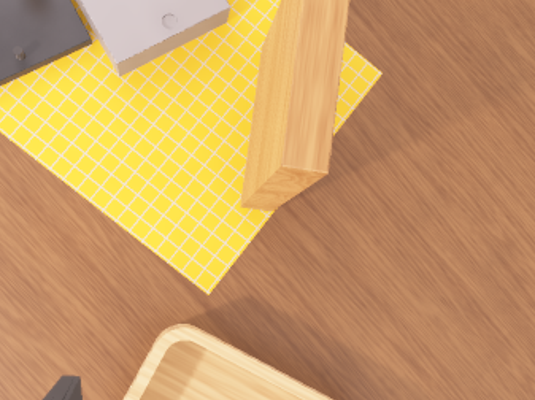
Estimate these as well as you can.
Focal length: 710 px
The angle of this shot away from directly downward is 11 degrees.
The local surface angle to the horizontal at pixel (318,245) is 0 degrees.
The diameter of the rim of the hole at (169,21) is 13 millimeters.
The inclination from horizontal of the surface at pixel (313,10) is 0 degrees.
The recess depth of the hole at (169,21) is 3 millimeters.
